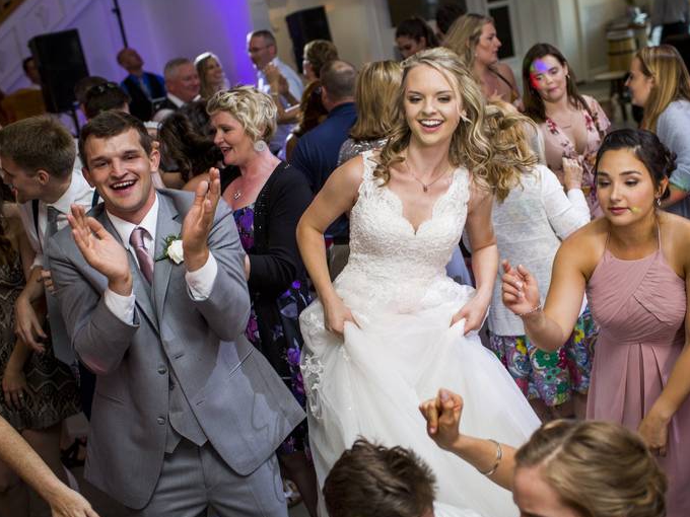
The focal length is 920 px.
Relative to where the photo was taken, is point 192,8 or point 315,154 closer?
point 315,154

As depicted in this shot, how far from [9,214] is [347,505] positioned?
231 cm

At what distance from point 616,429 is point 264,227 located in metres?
1.82

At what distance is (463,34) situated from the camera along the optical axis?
4.90 meters

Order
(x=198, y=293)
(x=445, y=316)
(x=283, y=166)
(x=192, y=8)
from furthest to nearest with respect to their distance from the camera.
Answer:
1. (x=192, y=8)
2. (x=283, y=166)
3. (x=445, y=316)
4. (x=198, y=293)

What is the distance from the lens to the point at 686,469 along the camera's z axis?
2435mm

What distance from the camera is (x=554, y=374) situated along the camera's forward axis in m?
3.43

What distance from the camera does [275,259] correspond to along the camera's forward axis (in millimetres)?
3019

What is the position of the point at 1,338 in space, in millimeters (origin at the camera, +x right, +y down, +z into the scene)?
(-1309, 305, 3571)

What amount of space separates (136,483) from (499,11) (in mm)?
10131

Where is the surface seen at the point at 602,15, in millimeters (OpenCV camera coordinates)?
(3565, -3368, 12736)

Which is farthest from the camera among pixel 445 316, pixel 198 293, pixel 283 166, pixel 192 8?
pixel 192 8

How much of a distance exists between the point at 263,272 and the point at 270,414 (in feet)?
1.80

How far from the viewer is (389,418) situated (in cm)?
252

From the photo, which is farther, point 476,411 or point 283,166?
point 283,166

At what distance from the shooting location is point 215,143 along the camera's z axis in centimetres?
344

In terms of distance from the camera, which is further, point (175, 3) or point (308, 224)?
point (175, 3)

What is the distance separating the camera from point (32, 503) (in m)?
4.22

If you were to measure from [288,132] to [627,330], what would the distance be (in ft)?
13.7

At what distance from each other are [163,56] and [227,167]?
8364 mm

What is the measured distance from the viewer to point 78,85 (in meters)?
6.50

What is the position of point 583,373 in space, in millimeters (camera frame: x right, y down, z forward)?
(898, 433, 3427)

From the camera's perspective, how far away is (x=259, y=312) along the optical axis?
3181 mm
